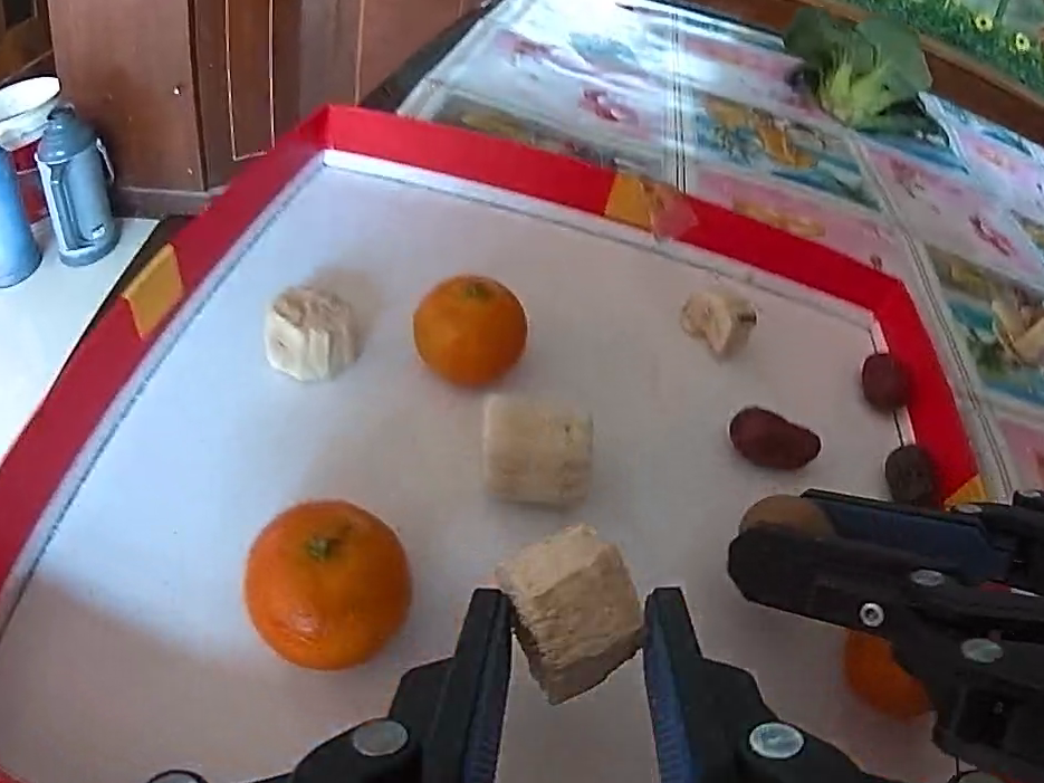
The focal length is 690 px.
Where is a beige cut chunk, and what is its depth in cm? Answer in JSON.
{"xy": [572, 614], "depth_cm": 10.9}
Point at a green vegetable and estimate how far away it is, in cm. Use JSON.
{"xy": [860, 67], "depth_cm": 44.5}
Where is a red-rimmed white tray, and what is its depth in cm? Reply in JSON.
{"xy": [56, 419], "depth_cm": 13.3}
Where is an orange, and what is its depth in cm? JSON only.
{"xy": [326, 583], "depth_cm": 11.9}
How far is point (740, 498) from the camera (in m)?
0.20
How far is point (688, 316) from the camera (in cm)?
23.8
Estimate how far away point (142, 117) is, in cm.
115.8
